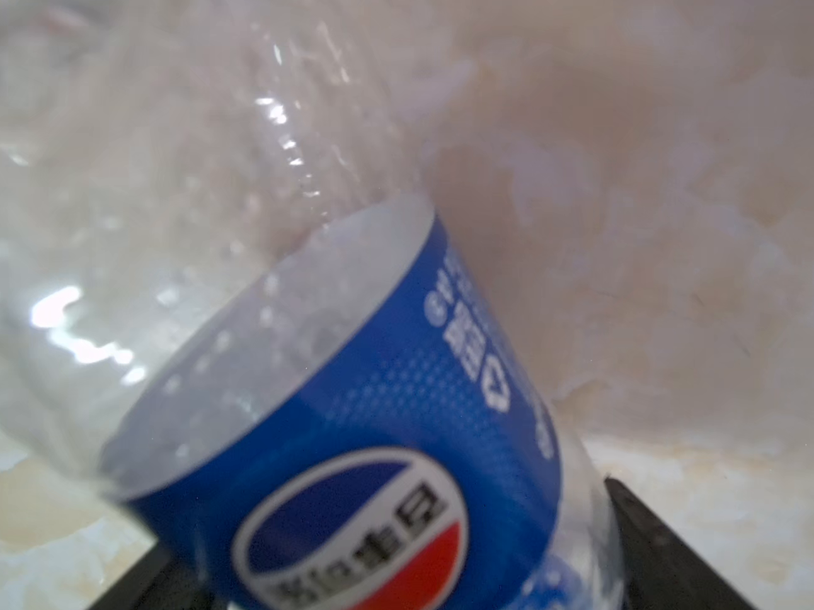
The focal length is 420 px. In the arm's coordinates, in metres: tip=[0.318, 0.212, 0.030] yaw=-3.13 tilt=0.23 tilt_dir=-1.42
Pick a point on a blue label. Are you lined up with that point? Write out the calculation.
Blue label: pixel (395, 525)
Going straight down, the gripper lands at: (412, 448)
Gap right in the image ≈ 0.000 m
Gap up in the image ≈ 0.029 m (measured in the arm's xy plane; from this camera angle, the point appears below the landing spot)
Image right, in the arm's axes = (cos(yaw), sin(yaw)) = (cos(-3.13), sin(-3.13)) = (-1.000, -0.012)
Image up, in the arm's axes = (-sin(yaw), cos(yaw)) = (0.012, -1.000)
Move = gap right * image right + gap up * image up = 0.000 * (-1.000, -0.012) + 0.029 * (0.012, -1.000) = (0.000, -0.029) m
Target = tip + move = (0.318, 0.212) + (0.000, -0.029) = (0.318, 0.183) m
Distance to move = sqrt(0.000^2 + (-0.029)^2) = 0.029 m
Lined up (within 0.02 m)? 0.029 >= 0.02, so no
